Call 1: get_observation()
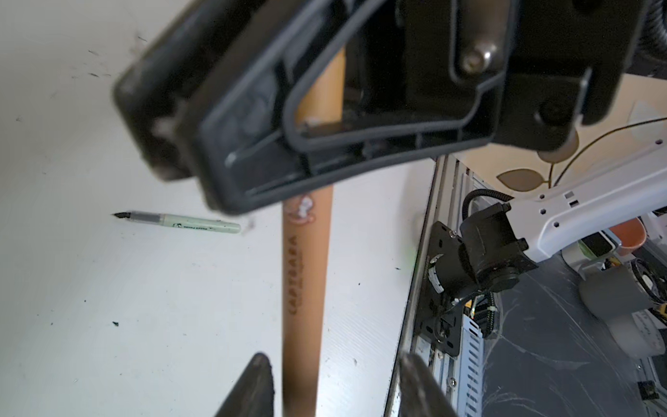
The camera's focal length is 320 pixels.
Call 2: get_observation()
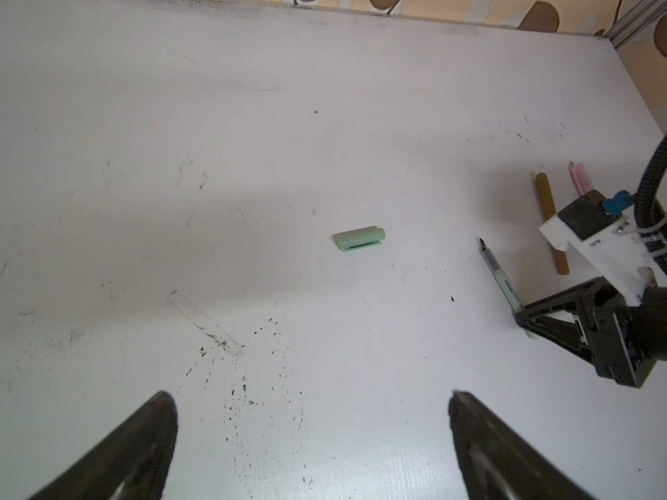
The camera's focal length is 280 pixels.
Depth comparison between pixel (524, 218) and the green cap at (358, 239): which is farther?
Pixel (524, 218)
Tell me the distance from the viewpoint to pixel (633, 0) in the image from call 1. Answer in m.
Approx. 0.067 meters
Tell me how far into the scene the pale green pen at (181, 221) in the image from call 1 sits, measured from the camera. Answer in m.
Approx. 0.356 meters
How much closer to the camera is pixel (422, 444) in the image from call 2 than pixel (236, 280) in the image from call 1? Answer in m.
0.078 meters
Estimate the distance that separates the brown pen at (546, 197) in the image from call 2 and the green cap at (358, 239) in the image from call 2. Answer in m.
Approx. 0.289 meters
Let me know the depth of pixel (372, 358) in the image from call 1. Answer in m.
Approx. 0.391 meters
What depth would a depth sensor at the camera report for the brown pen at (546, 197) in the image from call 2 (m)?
Approx. 0.410 meters
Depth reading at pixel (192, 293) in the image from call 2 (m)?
Approx. 0.265 meters
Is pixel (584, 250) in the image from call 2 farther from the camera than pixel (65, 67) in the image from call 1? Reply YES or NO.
NO
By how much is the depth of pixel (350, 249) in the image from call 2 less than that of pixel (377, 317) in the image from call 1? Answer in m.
0.103 meters
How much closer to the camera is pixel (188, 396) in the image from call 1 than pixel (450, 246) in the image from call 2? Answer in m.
0.064 meters
